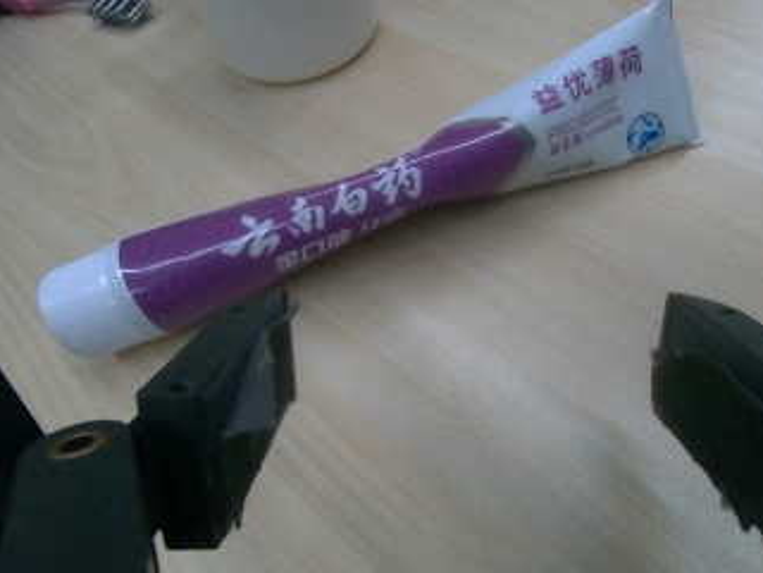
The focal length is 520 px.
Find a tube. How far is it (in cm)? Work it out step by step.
Position in the image: (375, 208)
Endpoints: (64, 345), (682, 68)
Size in pixels = sqrt((682 - 64)**2 + (345 - 68)**2) = 677 px
Actual size ~ 18.9 cm
Depth = focal length * actual size / size in pixels = 520 * 18.9 / 677 = 14.5 cm
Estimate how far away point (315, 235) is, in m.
0.14
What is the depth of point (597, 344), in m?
0.14
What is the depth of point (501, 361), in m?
0.14
